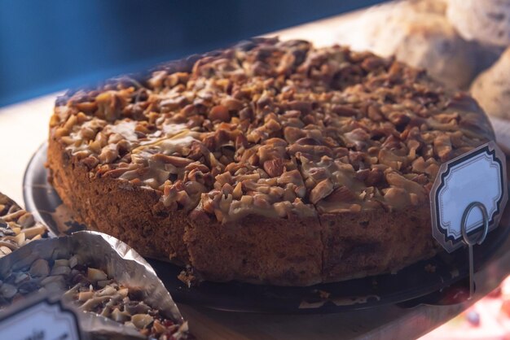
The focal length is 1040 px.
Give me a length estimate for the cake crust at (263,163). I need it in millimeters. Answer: 262 mm
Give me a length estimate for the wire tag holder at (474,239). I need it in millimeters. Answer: 54 mm
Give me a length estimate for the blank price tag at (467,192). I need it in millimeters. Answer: 63 mm
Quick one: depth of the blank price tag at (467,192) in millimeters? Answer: 572 mm
